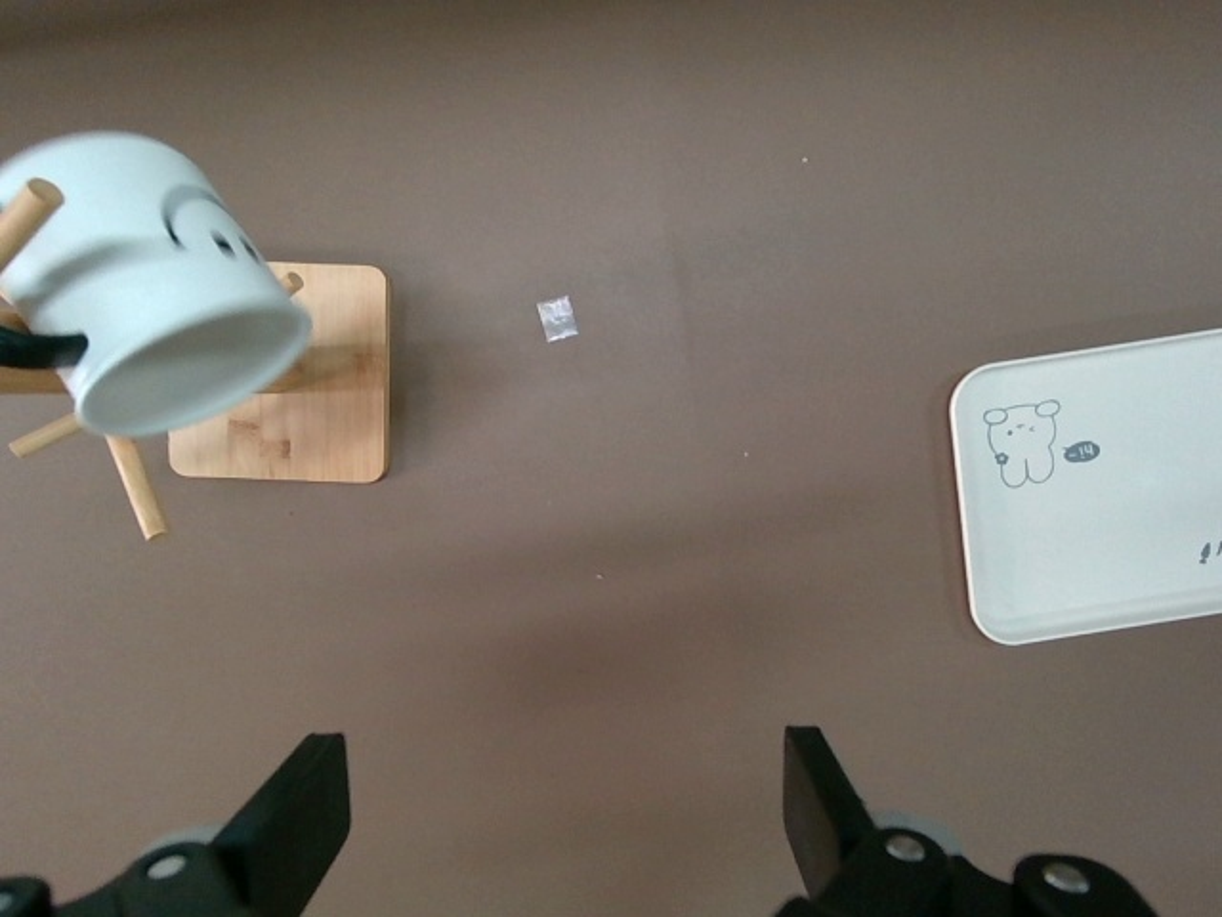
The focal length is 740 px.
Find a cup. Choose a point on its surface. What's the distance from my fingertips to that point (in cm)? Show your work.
Where the fingertips would meet: at (570, 746), depth ≈ 16.4 cm
Cup: at (146, 268), depth ≈ 26.5 cm
Forward = object depth - fingertip depth = 26.5 - 16.4 = 10.1 cm
Right of the fingertips ≈ -16.0 cm
Down from the fingertips ≈ -13.4 cm
Straight-line distance = √(forward² + right² + down²) = √(10.1² + (-16.0)² + (-13.4)²) = 23.2 cm
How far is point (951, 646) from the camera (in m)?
0.579
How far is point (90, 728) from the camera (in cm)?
57.5
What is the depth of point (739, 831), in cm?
59.1
